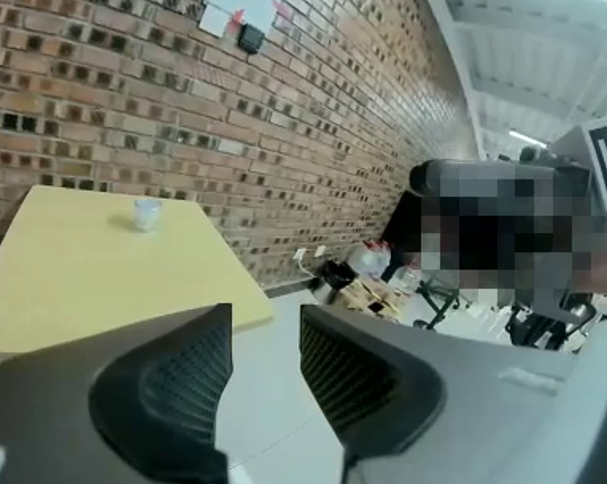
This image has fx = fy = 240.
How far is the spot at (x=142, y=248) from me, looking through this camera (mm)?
I'd estimate 534mm.
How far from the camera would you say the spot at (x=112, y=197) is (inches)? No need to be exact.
The spot at (x=112, y=197) sits about 25in away.
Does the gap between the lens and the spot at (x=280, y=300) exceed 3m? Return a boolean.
False
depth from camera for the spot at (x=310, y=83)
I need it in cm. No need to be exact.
Its depth is about 95cm.
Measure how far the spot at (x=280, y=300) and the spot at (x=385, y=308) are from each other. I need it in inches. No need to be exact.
~29in
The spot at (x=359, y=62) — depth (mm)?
I'd say 1071mm.
